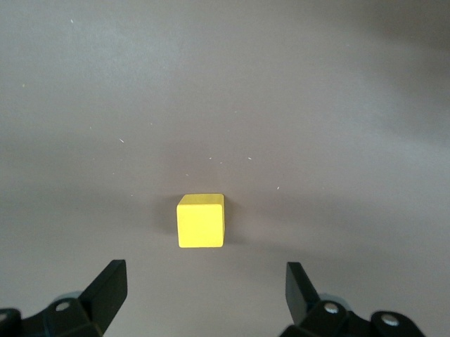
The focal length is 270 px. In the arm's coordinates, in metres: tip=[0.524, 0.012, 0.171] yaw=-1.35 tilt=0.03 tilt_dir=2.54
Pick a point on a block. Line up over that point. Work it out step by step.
Block: at (200, 213)
Where the gripper would land: (218, 210)
Gap right in the picture ≈ -0.019 m
Gap up in the picture ≈ -0.004 m
Picture right, in the arm's axes = (cos(yaw), sin(yaw)) = (cos(-1.35), sin(-1.35)) = (0.219, -0.976)
Picture up, in the arm's axes = (-sin(yaw), cos(yaw)) = (0.976, 0.219)
Move = gap right · picture right + gap up · picture up = -0.019 · (0.219, -0.976) + (-0.004) · (0.976, 0.219) = (-0.008, 0.018) m
Target = tip + move = (0.524, 0.012) + (-0.008, 0.018) = (0.516, 0.030) m
Distance to move = √((-0.008)² + 0.018²) = 0.01970 m
Already lined up (within 0.02 m)? 0.01970 < 0.02, so yes
